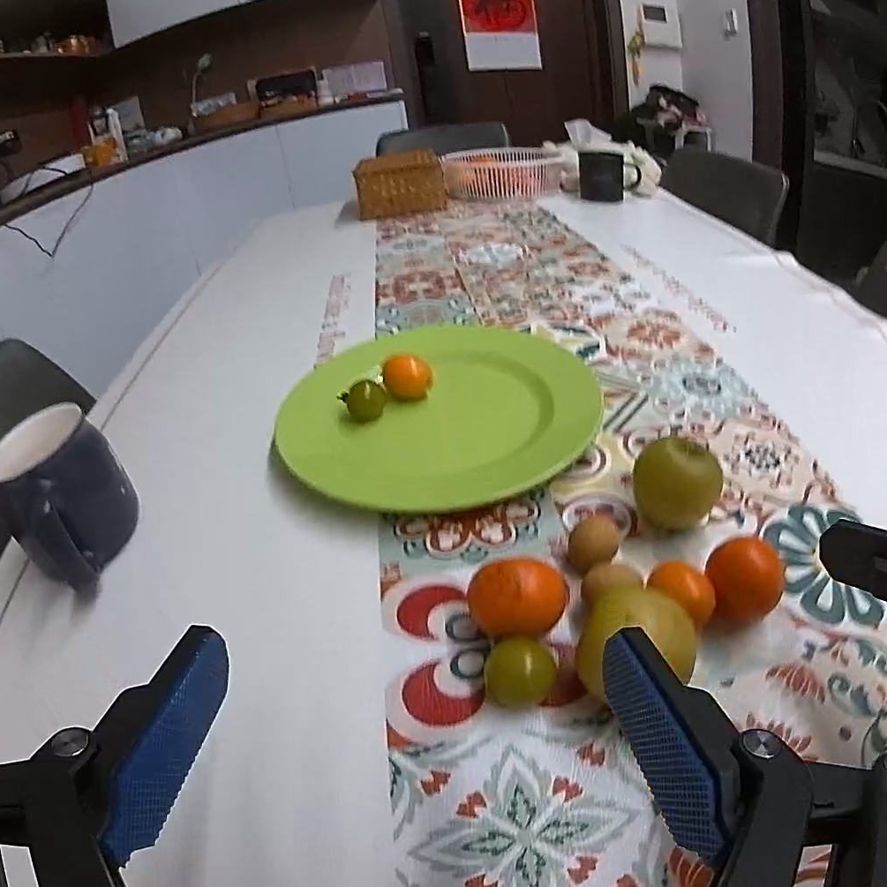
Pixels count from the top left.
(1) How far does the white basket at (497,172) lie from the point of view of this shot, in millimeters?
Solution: The estimated depth of the white basket at (497,172) from the camera is 869 millimeters.
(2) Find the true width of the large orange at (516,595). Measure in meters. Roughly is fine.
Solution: For the large orange at (516,595), the width is 0.04 meters.
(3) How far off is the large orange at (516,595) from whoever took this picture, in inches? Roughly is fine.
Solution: The large orange at (516,595) is at a depth of 8 inches.
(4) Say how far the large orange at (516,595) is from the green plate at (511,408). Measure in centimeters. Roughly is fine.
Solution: Straight-line distance, the large orange at (516,595) to the green plate at (511,408): 18 centimeters.
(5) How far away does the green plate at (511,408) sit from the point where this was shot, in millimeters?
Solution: In camera coordinates, the green plate at (511,408) has a depth of 364 millimeters.
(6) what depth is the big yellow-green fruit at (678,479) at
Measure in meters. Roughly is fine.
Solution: The big yellow-green fruit at (678,479) is at a depth of 0.24 meters.
